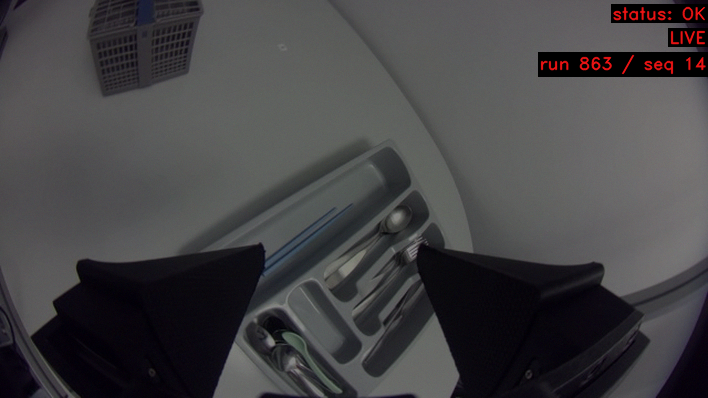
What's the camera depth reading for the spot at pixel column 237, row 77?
33.6 centimeters

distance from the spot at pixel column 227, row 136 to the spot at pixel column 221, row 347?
29.9 centimeters

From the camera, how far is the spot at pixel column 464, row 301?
6.5 centimeters

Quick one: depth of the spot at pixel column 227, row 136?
31.0 centimeters

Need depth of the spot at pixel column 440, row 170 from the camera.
57.6 centimeters

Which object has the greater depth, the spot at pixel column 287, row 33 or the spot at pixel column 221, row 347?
The spot at pixel column 287, row 33

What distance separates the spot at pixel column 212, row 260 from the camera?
6.3 centimeters

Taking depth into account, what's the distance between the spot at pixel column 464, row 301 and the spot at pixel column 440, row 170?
55.2 centimeters

